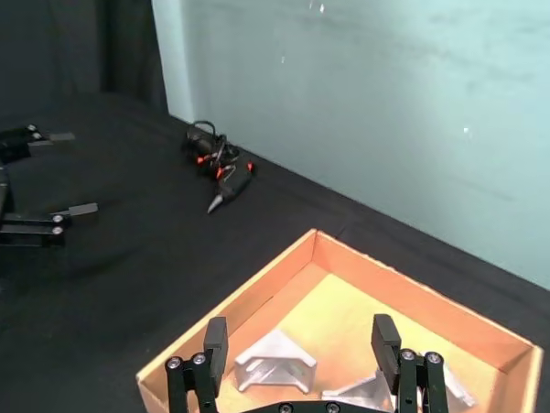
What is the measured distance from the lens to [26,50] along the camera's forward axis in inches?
26.31

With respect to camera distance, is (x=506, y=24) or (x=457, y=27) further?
(x=457, y=27)

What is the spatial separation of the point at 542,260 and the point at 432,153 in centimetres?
25.8

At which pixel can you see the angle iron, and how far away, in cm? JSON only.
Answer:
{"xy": [274, 359], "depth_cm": 24.5}

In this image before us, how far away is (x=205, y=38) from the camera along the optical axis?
35.92 inches

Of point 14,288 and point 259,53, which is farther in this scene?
point 259,53

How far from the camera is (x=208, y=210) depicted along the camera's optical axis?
417 millimetres

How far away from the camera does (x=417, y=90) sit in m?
0.63

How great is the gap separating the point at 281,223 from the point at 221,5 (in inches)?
25.99

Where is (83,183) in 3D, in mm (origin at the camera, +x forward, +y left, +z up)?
(452, 242, 29)

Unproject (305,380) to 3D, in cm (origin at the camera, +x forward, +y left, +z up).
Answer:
(25.4, -2.1, -12.2)

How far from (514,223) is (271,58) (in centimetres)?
58.7

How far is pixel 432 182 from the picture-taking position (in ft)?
2.24

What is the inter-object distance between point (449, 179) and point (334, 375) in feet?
1.66

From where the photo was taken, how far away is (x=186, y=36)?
3.126 ft

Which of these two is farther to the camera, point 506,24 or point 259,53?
point 259,53

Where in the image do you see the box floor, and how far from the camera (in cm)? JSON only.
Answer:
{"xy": [347, 316], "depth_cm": 32.0}

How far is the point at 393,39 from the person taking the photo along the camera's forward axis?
62.0 cm

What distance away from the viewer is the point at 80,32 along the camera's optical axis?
0.72 m
